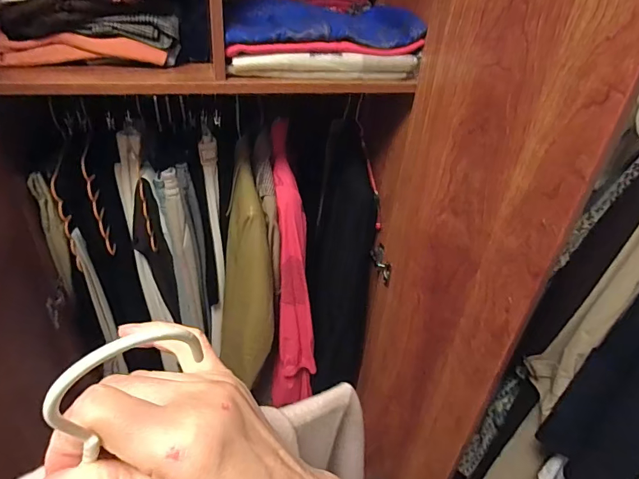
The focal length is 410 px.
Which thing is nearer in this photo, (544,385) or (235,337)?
(544,385)

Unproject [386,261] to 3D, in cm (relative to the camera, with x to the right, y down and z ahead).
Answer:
(14.1, 4.6, 88.4)

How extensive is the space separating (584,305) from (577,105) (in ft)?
1.283

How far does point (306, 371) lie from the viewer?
1.054 m

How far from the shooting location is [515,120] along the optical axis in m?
0.534

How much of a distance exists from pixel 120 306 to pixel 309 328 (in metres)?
0.441

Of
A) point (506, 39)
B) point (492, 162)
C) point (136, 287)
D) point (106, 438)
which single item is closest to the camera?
point (106, 438)

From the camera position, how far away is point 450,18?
60.7cm

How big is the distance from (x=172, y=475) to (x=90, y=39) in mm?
700

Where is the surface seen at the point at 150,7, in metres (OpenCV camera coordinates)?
(-0.264, -0.362, 0.641)

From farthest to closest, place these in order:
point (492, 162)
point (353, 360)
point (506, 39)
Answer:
point (353, 360), point (492, 162), point (506, 39)

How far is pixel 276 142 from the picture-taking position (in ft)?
2.995

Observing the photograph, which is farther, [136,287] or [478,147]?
[136,287]

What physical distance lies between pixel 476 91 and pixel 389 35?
0.659ft

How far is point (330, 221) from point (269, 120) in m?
0.267

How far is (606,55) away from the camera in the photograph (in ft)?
1.393

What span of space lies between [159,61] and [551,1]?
55.0cm

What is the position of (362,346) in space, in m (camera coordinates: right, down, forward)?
(0.112, 0.282, 1.088)

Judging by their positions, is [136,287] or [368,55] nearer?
[368,55]

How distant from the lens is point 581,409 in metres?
0.702

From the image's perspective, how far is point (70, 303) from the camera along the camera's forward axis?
0.860 m

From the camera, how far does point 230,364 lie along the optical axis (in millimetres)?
1019

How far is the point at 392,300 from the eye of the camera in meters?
0.886
